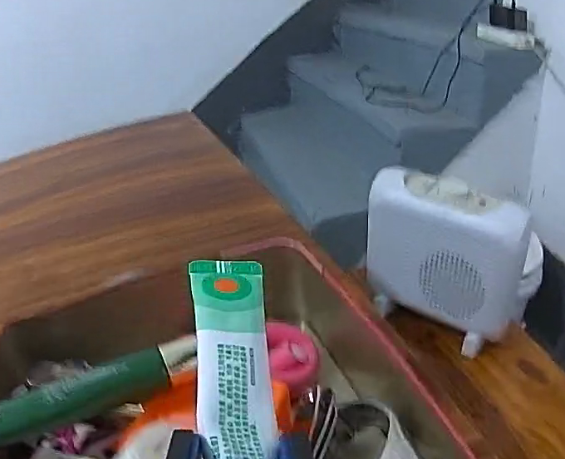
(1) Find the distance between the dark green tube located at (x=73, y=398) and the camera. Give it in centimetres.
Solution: 18.1 cm
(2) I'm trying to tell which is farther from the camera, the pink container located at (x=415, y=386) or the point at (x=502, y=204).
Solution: The point at (x=502, y=204)
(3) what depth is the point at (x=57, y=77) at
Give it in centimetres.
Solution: 168.9 cm
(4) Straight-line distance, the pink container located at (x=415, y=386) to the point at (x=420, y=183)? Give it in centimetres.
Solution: 54.9 cm
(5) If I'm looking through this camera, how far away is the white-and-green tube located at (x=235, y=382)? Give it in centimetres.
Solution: 12.4 cm
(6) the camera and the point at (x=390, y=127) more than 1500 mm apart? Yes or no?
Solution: No
